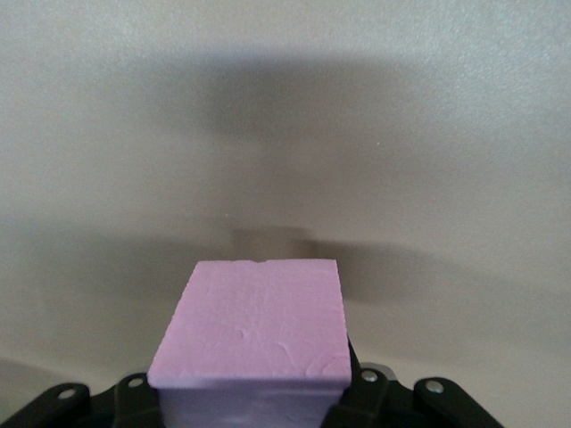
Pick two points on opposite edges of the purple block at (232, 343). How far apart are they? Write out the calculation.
Actual size ≈ 6.3 cm
Edges: (161, 343), (347, 343)
Apparent size = 347 - 161 = 186 px
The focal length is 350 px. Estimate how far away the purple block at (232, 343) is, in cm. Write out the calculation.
Distance = focal length · actual size / apparent size = 350 · 6.3 / 186 = 11.9 cm
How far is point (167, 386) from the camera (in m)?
0.104
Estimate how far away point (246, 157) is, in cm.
18.3
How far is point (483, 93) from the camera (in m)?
0.149
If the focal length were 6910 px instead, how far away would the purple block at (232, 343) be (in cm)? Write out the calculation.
Distance = focal length · actual size / apparent size = 6910 · 6.3 / 186 = 234.0 cm
